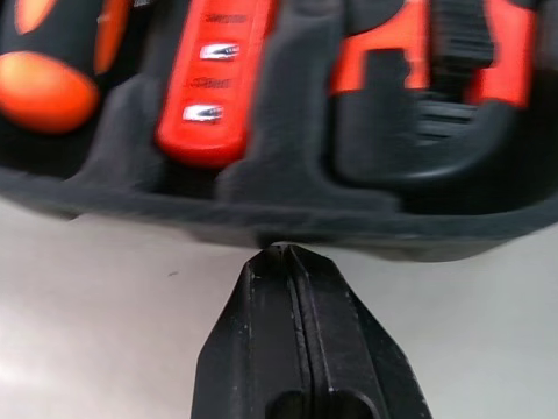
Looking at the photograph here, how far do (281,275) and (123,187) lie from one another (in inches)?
1.33

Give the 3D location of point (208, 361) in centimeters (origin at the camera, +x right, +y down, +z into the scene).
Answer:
(-1.0, 2.1, 6.2)

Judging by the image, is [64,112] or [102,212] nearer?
[102,212]

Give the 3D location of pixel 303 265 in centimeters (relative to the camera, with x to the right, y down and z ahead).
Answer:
(0.4, 1.0, 8.4)

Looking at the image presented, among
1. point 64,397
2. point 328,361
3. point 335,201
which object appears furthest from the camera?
point 64,397

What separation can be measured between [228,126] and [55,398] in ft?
0.258

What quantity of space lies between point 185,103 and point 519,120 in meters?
0.071

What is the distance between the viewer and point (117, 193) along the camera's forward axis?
0.080 metres

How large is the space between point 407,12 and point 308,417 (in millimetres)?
91

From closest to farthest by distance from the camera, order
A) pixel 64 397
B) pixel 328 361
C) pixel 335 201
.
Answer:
pixel 328 361 → pixel 335 201 → pixel 64 397

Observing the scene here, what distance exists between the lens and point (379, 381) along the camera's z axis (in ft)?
0.200

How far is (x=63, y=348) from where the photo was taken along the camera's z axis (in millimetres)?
110

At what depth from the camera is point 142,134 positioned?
9.5 cm

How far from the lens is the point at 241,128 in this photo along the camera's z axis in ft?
0.321

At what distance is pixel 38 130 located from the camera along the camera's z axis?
10.7cm

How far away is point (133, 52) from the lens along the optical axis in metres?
0.112

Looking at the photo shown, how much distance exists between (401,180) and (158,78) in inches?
2.31

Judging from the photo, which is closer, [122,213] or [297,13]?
[122,213]

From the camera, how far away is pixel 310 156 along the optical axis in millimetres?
96

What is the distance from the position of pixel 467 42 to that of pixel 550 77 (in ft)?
0.060

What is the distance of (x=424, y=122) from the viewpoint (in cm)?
9.9

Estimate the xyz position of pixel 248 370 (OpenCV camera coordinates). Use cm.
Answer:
(-0.4, 2.2, 6.0)

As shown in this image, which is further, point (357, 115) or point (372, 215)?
point (357, 115)
